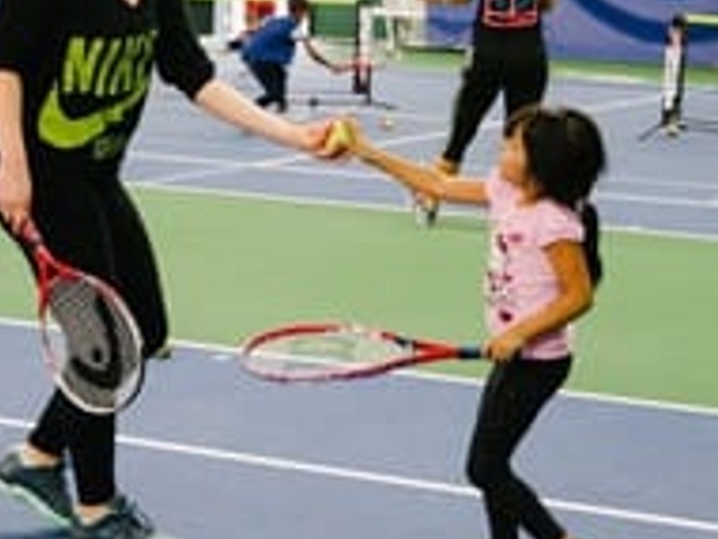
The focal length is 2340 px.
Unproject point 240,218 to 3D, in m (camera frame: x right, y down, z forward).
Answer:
(-0.60, -0.26, 11.83)

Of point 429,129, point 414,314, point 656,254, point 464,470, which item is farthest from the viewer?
point 429,129

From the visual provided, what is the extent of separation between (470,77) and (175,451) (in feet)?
15.7

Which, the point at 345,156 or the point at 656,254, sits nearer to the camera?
the point at 345,156

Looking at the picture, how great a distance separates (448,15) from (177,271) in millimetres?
15482

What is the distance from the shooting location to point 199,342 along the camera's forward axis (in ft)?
27.8

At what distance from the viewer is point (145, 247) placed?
5666mm

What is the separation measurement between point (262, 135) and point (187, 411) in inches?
71.0

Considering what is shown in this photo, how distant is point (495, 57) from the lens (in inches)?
438

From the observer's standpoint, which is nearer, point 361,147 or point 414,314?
point 361,147

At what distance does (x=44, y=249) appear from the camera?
544 centimetres

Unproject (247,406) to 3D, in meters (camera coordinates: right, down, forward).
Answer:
(-0.35, 0.43, 7.39)

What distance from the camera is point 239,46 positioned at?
20064 mm

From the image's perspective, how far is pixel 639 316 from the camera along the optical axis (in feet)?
30.9

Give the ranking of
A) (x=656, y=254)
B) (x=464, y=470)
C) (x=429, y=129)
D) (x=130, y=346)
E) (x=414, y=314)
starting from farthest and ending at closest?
(x=429, y=129)
(x=656, y=254)
(x=414, y=314)
(x=464, y=470)
(x=130, y=346)

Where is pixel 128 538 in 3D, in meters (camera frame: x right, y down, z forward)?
(-0.56, 0.65, 5.65)

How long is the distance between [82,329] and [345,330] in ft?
2.00

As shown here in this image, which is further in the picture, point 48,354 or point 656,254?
point 656,254

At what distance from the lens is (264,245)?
1092 centimetres

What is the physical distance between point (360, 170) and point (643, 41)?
1058cm

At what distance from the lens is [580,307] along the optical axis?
5.22m

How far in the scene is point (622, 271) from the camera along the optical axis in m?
10.6

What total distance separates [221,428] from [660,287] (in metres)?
3.57
